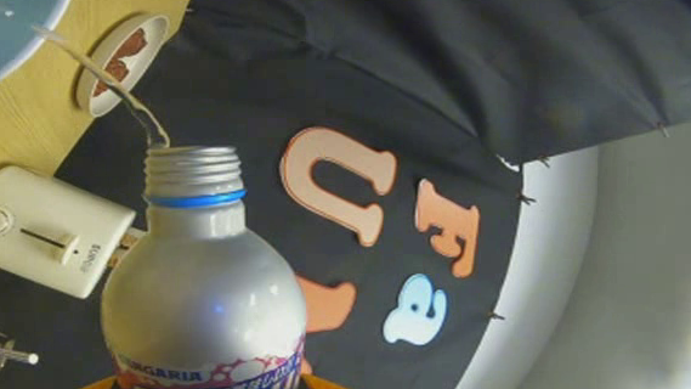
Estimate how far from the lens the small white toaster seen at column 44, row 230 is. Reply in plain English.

The small white toaster seen at column 44, row 230 appears at a camera distance of 31.0 cm.

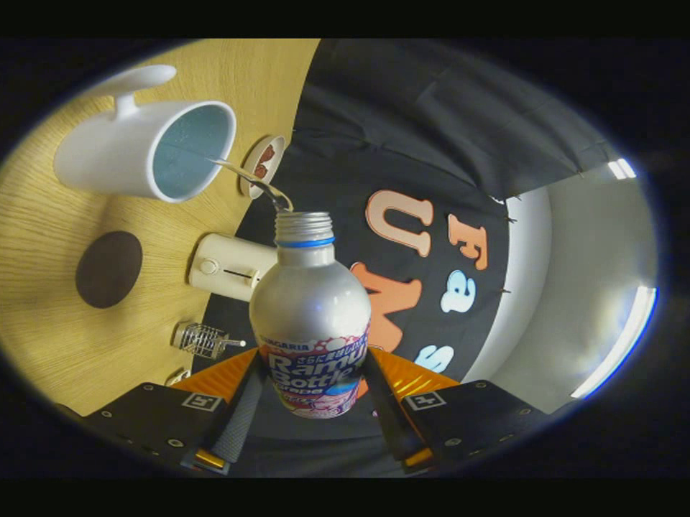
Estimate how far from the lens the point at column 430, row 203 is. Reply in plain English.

The point at column 430, row 203 appears at a camera distance of 85.6 cm.

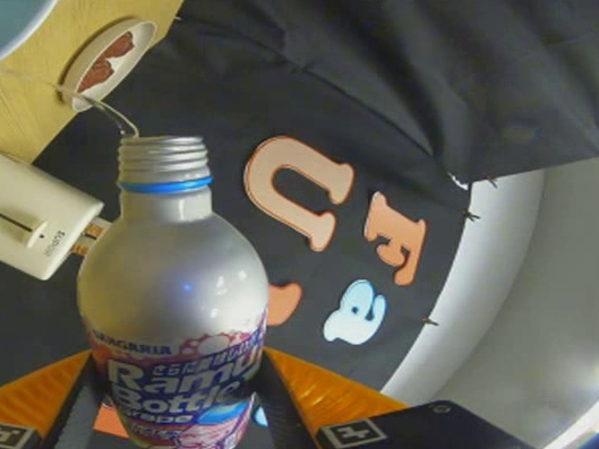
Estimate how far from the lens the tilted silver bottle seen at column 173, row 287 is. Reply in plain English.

The tilted silver bottle seen at column 173, row 287 appears at a camera distance of 9.6 cm.

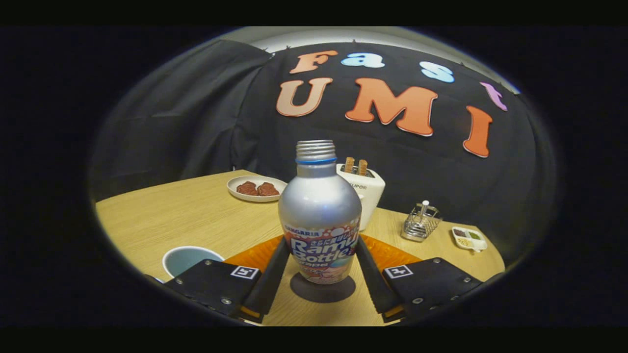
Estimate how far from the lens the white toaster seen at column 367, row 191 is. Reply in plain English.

The white toaster seen at column 367, row 191 appears at a camera distance of 34.0 cm.

